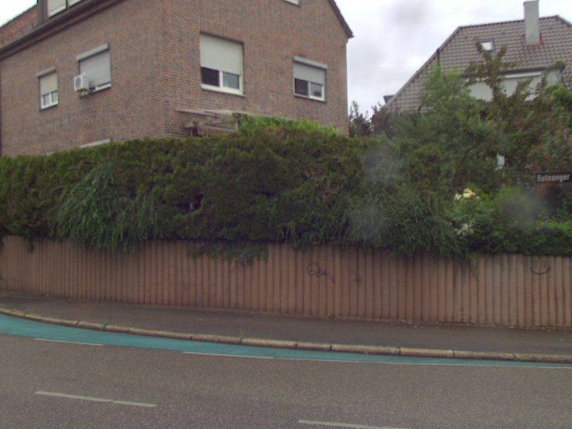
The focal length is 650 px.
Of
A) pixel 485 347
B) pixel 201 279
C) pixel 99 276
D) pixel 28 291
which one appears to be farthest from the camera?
pixel 28 291

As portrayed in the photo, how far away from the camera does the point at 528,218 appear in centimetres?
1447

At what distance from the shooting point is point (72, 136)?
21238mm

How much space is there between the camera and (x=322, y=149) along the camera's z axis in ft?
47.0

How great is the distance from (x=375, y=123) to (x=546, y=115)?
705cm

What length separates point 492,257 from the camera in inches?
569

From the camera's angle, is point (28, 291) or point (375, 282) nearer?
point (375, 282)

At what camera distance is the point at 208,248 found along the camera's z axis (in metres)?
15.1

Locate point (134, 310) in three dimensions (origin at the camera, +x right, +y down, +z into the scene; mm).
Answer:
(-3607, 2219, 15089)

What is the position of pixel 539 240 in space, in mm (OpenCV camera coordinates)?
(5502, 557, 14389)

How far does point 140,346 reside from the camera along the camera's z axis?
10811 mm

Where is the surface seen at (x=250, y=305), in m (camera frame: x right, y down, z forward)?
(-0.84, 2.05, 14.89)

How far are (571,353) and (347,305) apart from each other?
5039 mm

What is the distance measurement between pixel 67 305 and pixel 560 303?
1165 centimetres

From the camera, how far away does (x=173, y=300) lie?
50.6 feet

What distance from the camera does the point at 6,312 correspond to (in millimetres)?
14822

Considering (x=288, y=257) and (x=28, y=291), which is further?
(x=28, y=291)

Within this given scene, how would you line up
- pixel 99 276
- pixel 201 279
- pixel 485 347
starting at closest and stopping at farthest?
pixel 485 347 < pixel 201 279 < pixel 99 276

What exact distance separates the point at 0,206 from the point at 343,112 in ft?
41.1

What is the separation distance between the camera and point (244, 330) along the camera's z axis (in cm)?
1243

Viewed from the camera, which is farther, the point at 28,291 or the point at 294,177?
the point at 28,291

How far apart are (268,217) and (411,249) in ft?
10.6

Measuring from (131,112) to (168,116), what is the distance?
178 cm
